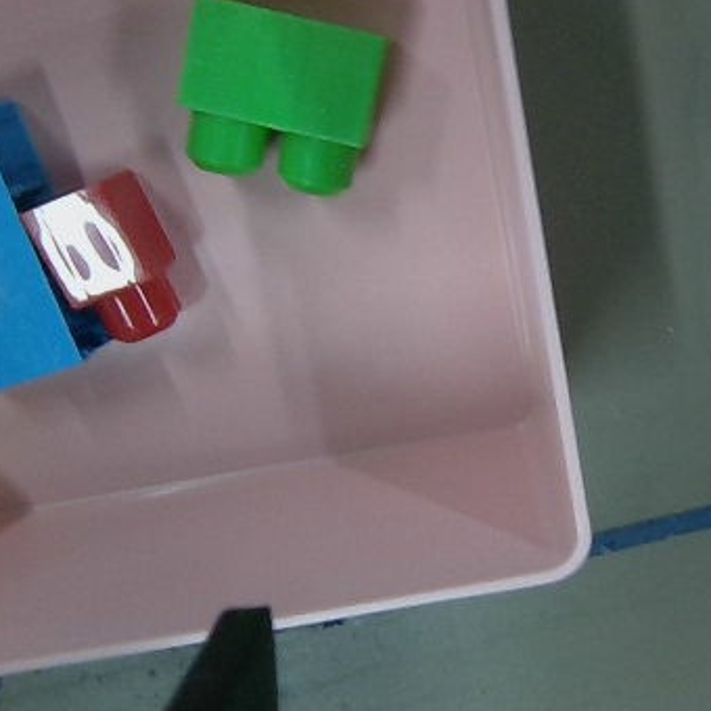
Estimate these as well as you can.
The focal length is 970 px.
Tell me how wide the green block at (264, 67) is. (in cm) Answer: 6.7 cm
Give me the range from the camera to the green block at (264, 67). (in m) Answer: 0.340 m
